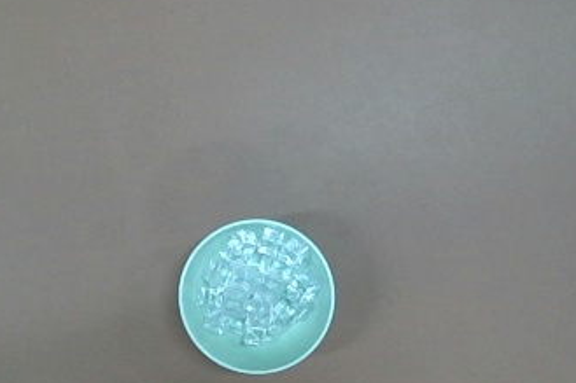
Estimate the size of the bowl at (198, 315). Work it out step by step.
Physical size ~ 13.7 cm
Opposite edges: (201, 241), (312, 352)
Size in the image = sqrt((312 - 201)**2 + (352 - 241)**2) = 157 px
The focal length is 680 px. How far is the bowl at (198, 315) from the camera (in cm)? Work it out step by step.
Depth = focal length * physical size / size in the image = 680 * 13.7 / 157 = 59.3 cm
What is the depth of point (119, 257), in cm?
63.7
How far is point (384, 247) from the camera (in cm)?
63.2
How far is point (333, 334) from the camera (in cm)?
63.7
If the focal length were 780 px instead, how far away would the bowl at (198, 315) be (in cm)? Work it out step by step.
Depth = focal length * physical size / size in the image = 780 * 13.7 / 157 = 68.1 cm
